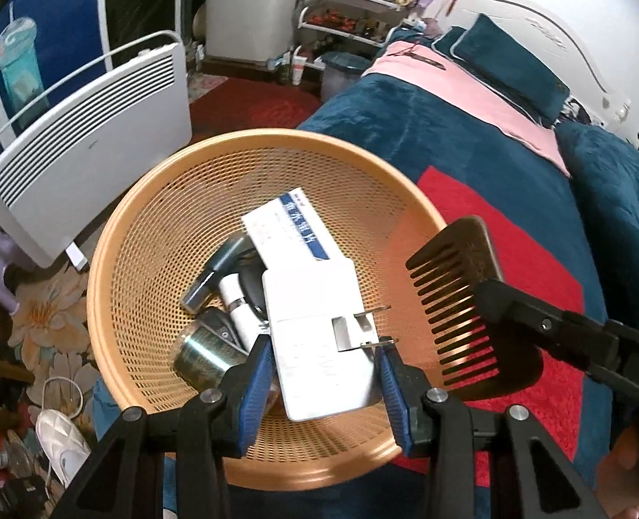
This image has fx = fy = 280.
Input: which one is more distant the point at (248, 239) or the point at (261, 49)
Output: The point at (261, 49).
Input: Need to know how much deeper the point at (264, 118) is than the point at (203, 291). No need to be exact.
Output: Roughly 0.97 meters.
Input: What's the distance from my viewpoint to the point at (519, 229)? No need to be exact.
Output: Roughly 0.42 meters.
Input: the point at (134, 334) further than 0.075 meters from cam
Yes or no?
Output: Yes.
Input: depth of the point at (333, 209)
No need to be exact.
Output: Roughly 0.28 meters.
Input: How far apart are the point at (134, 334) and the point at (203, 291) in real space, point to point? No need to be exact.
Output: Roughly 0.08 meters.
